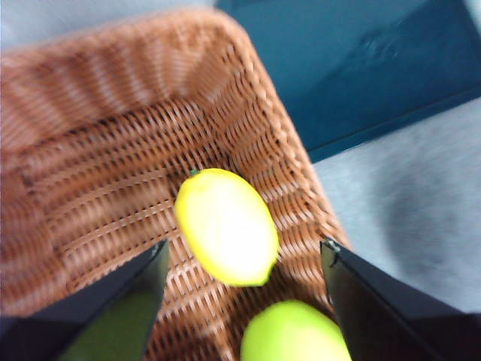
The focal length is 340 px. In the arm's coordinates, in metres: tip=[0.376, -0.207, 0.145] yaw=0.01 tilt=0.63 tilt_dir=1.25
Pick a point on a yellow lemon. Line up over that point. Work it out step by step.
Yellow lemon: at (226, 226)
Spot straight below the gripper: (220, 254)
Offset right in the picture ≈ 0.003 m
Offset up in the picture ≈ 0.015 m
Picture right, in the arm's axes = (cos(yaw), sin(yaw)) = (cos(0.01), sin(0.01)) = (1.000, 0.010)
Picture up, in the arm's axes = (-sin(yaw), cos(yaw)) = (-0.010, 1.000)
Move = offset right * picture right + offset up * picture up = 0.003 * (1.000, 0.010) + 0.015 * (-0.010, 1.000) = (0.003, 0.015) m
Target = tip + move = (0.376, -0.207) + (0.003, 0.015) = (0.379, -0.192) m
Distance to move = sqrt(0.003^2 + 0.015^2) = 0.015 m
Lined up to begin with (within 0.02 m)? 0.015 < 0.02, so yes
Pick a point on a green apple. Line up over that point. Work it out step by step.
Green apple: at (293, 331)
Spot straight below the gripper: (220, 254)
Offset right in the picture ≈ 0.040 m
Offset up in the picture ≈ -0.041 m
Picture right, in the arm's axes = (cos(yaw), sin(yaw)) = (cos(0.01), sin(0.01)) = (1.000, 0.010)
Picture up, in the arm's axes = (-sin(yaw), cos(yaw)) = (-0.010, 1.000)
Move = offset right * picture right + offset up * picture up = 0.040 * (1.000, 0.010) + (-0.041) * (-0.010, 1.000) = (0.040, -0.041) m
Target = tip + move = (0.376, -0.207) + (0.040, -0.041) = (0.416, -0.248) m
Distance to move = sqrt(0.040^2 + (-0.041)^2) = 0.057 m
Lined up to begin with (within 0.02 m)? 0.057 >= 0.02, so no
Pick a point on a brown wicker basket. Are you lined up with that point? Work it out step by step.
Brown wicker basket: at (113, 135)
Spot straight below the gripper: (220, 254)
Offset right in the picture ≈ -0.070 m
Offset up in the picture ≈ 0.085 m
Picture right, in the arm's axes = (cos(yaw), sin(yaw)) = (cos(0.01), sin(0.01)) = (1.000, 0.010)
Picture up, in the arm's axes = (-sin(yaw), cos(yaw)) = (-0.010, 1.000)
Move = offset right * picture right + offset up * picture up = -0.070 * (1.000, 0.010) + 0.085 * (-0.010, 1.000) = (-0.071, 0.084) m
Target = tip + move = (0.376, -0.207) + (-0.071, 0.084) = (0.305, -0.123) m
Distance to move = sqrt((-0.071)^2 + 0.084^2) = 0.110 m
Lined up (within 0.02 m)? 0.110 >= 0.02, so no
